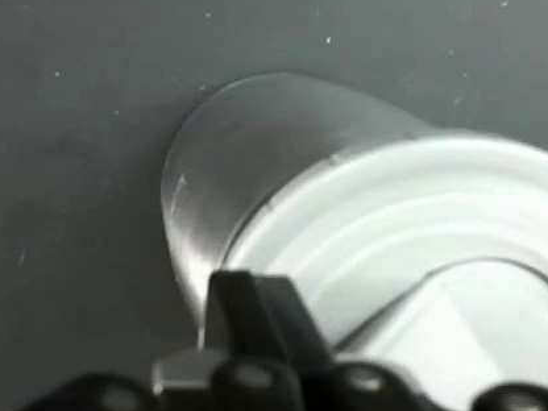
Depth-wise, of the spot at (387, 409) and the spot at (439, 45), the nearer is the spot at (387, 409).
The actual distance between the spot at (88, 268) and the spot at (439, 45) is close to 6.8 inches.
By my estimate, the spot at (420, 339) is 7.1 inches from the camera.
Given the spot at (266, 314) and the spot at (402, 59), the farther one from the lens is the spot at (402, 59).
The vector from the spot at (266, 314) to the spot at (420, 339) has a length of 1.6 inches.
